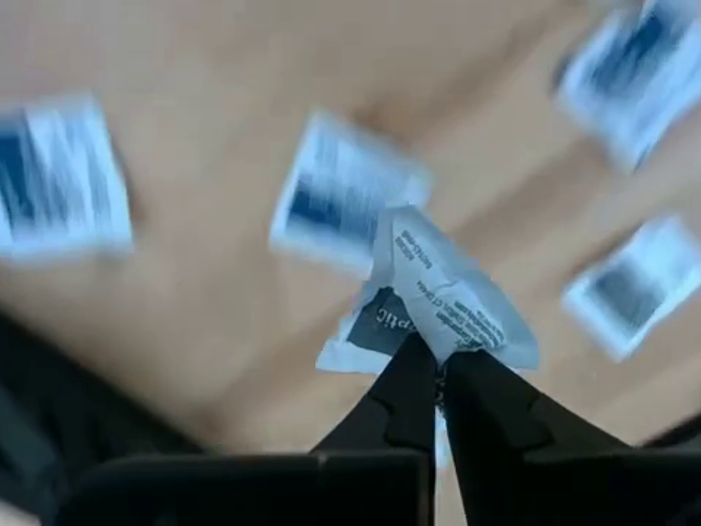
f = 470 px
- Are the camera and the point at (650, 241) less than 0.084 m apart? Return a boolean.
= False
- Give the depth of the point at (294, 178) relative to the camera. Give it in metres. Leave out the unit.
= 0.17
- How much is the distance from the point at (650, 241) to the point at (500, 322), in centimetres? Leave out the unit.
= 14
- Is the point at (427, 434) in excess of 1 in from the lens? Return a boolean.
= True
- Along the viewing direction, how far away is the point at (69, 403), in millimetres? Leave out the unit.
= 194
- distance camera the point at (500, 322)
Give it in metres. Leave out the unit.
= 0.10
